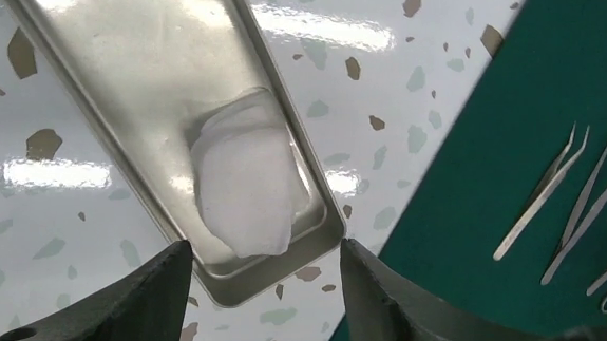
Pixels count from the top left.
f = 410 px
the rectangular metal tray at <102, 48> L-R distance from jaws: left 80 mm
range to the rectangular metal tray at <102, 48>: 195 mm
